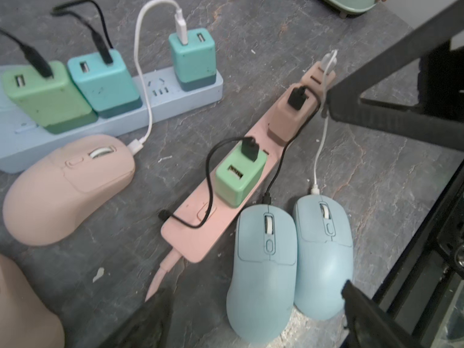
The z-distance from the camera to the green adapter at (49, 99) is 15.9 cm.
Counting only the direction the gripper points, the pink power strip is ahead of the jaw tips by 7.2 cm.
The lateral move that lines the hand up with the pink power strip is 5.5 cm to the left.
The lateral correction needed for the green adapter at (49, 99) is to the left.
